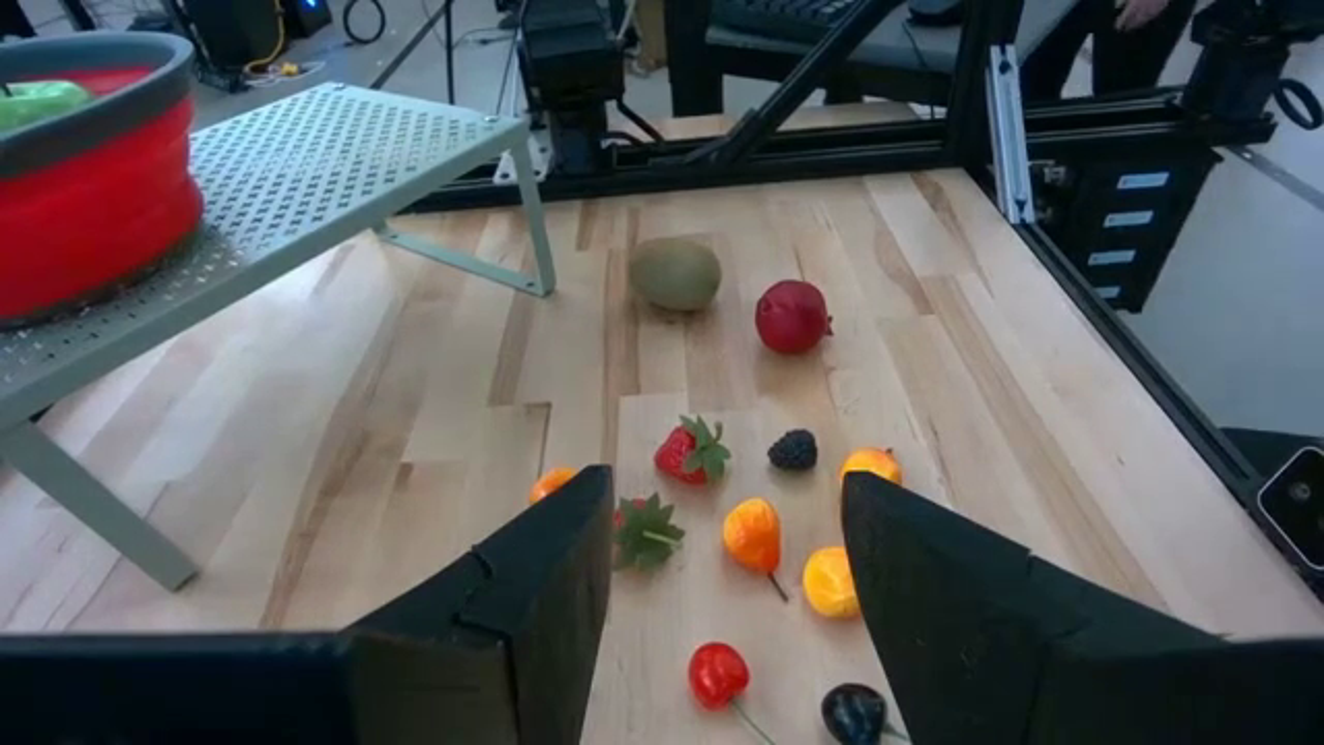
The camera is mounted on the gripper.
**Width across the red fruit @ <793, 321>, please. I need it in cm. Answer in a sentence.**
I'd put it at 5 centimetres.

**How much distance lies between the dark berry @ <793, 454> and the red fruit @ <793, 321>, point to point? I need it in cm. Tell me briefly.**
Roughly 10 centimetres in a straight line.

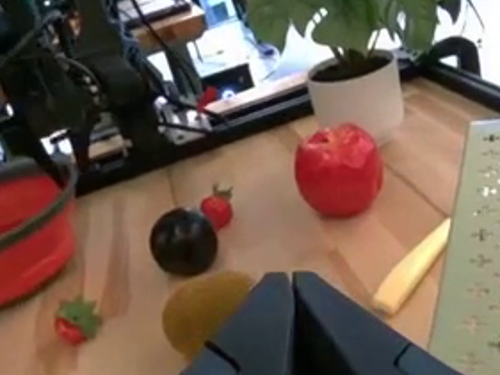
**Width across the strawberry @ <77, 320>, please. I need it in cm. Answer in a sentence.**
I'd put it at 3 centimetres.

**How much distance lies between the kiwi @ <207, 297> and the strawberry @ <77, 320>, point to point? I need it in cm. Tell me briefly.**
Roughly 12 centimetres in a straight line.

